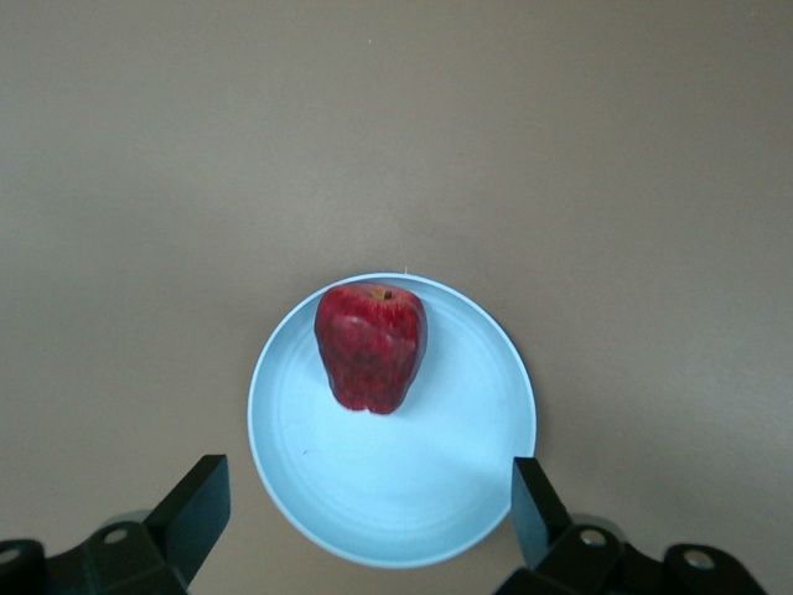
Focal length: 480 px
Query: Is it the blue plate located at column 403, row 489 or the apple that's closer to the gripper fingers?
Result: apple
